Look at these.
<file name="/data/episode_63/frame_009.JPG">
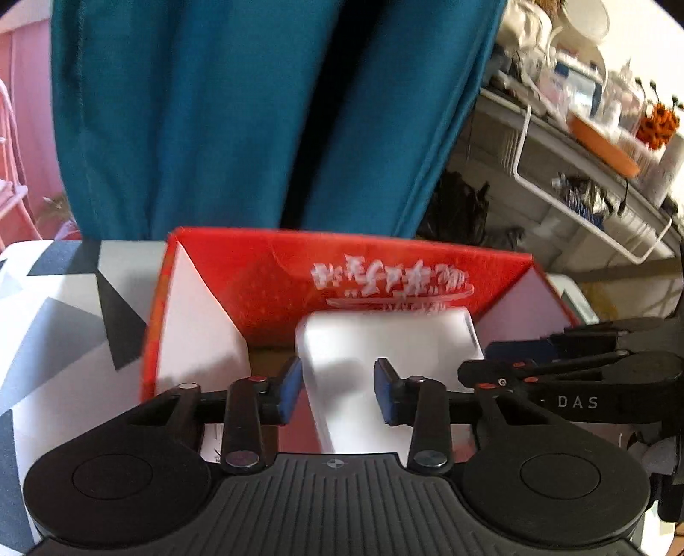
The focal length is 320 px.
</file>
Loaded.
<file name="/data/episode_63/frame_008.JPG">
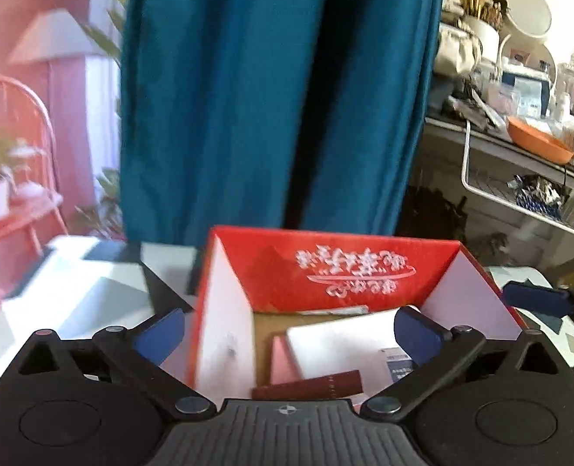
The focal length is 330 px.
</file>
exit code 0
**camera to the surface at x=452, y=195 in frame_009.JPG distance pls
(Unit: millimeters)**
781 millimetres

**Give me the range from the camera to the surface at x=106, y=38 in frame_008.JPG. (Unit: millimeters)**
631 millimetres

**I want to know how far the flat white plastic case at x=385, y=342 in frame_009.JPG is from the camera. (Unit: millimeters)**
182 millimetres

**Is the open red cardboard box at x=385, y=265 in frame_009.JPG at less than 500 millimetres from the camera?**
yep

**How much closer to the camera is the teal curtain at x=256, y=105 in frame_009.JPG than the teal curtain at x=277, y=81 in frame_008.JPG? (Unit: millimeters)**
126 millimetres

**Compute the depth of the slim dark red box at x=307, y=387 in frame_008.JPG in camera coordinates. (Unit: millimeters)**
260 millimetres

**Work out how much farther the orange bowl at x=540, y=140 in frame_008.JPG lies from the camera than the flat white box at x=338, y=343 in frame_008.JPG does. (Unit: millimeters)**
71 millimetres

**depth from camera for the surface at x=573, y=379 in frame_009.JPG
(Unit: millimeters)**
115 millimetres

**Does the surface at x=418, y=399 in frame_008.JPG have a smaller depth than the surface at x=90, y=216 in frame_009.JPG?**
yep

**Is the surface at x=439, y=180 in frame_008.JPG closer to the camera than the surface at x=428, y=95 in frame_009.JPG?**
nope

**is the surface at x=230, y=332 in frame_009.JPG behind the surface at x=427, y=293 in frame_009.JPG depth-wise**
nope

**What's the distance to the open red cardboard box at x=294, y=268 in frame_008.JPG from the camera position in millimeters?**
364 millimetres

